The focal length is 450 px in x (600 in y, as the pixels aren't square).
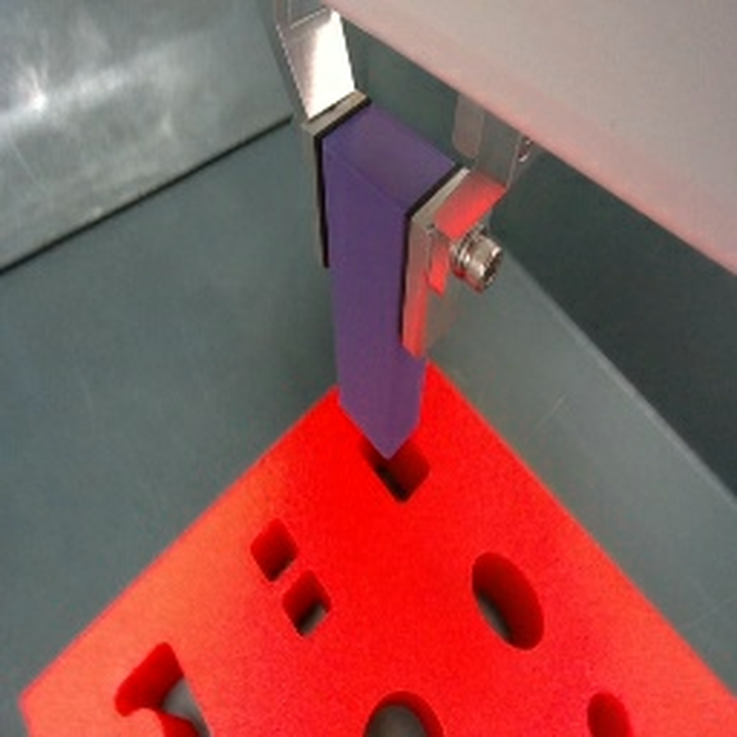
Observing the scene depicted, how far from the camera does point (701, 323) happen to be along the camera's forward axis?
265 mm

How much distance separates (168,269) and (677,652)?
37.5 centimetres

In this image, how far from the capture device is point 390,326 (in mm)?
151

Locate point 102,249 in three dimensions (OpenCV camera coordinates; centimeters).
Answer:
(-21.6, -7.5, 37.3)

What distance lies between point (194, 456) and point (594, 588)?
238mm

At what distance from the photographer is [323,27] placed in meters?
0.128

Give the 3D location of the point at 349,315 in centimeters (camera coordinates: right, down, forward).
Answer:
(-0.4, -1.5, 16.7)

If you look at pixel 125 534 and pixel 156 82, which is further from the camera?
pixel 156 82

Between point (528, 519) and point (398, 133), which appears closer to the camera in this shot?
point (398, 133)

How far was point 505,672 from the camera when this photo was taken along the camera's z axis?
197 mm

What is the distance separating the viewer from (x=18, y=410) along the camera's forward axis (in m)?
0.307

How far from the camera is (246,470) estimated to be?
29.1 centimetres

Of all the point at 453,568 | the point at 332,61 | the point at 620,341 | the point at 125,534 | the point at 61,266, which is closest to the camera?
the point at 332,61

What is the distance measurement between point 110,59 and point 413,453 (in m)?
0.358

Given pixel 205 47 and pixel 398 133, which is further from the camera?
pixel 205 47

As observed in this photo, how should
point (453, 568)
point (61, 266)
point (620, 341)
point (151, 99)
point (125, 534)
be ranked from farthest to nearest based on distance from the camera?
point (151, 99) → point (61, 266) → point (620, 341) → point (125, 534) → point (453, 568)

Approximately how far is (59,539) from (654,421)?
391mm

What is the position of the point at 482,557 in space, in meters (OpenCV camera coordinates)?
(0.061, 0.070, 0.222)

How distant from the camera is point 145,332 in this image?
1.103 feet

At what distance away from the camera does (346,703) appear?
191 mm

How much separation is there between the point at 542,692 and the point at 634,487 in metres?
0.143

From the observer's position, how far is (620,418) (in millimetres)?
308

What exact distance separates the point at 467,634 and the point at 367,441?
0.298 feet
